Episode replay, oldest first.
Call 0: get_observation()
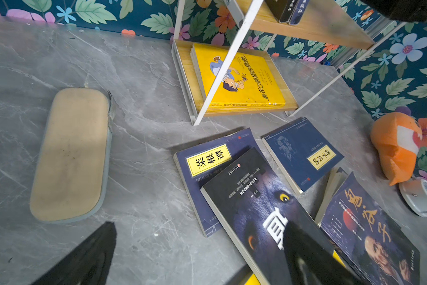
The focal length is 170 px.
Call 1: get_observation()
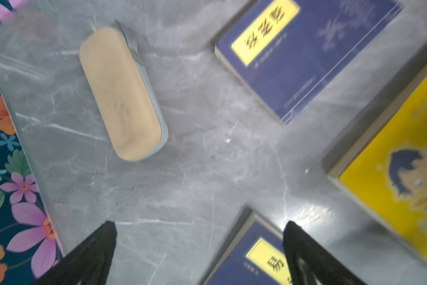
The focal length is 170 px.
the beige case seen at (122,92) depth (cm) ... 21.9
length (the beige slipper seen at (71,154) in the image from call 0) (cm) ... 17.6
